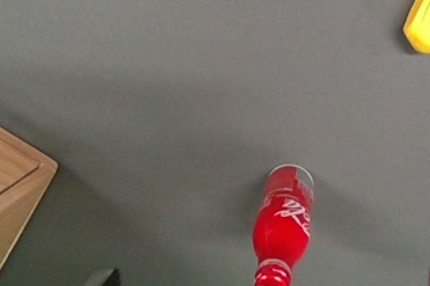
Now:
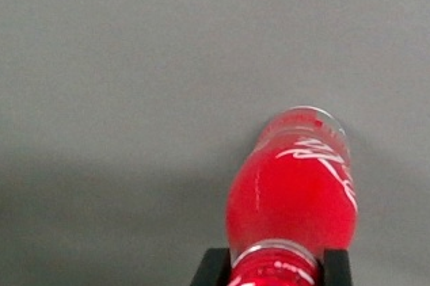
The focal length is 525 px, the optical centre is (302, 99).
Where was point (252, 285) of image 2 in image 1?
[266, 275]
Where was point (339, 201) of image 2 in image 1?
[300, 233]
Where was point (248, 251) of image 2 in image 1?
[264, 263]
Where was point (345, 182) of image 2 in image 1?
[303, 223]
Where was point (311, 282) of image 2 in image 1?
[285, 274]
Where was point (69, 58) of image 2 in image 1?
[161, 139]
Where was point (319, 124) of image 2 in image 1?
[296, 180]
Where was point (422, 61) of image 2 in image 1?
[352, 140]
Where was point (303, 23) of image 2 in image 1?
[288, 121]
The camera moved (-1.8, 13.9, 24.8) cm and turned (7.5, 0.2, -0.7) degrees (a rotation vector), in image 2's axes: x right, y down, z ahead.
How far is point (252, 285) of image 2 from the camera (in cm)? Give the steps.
Match in image 1: (266, 275)
Lens distortion: small
With the camera's turn undone = (266, 275) rotated by (-7.5, -0.2, 0.7) degrees = (259, 355)
Disparity in y = 355 - 285 = 70 px
Pixels from centre = 355 - 99 = 256 px
Depth = (focal length · move down - pixels from centre · move ahead) / disparity = (525 · 13.9 - 256 · 24.8) / 70 = (7297.5 - 6348.8) / 70 = 948.7 / 70 = 13.6 cm
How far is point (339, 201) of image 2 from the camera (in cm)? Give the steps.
Match in image 1: (300, 233)
Lens distortion: small
With the camera's turn undone = (300, 233) rotated by (-7.5, -0.2, 0.7) degrees = (296, 309)
Disparity in y = 309 - 201 = 108 px
Pixels from centre = 309 - 99 = 210 px
Depth = (focal length · move down - pixels from centre · move ahead) / disparity = (525 · 13.9 - 210 · 24.8) / 108 = (7297.5 - 5208) / 108 = 2089.5 / 108 = 19.3 cm
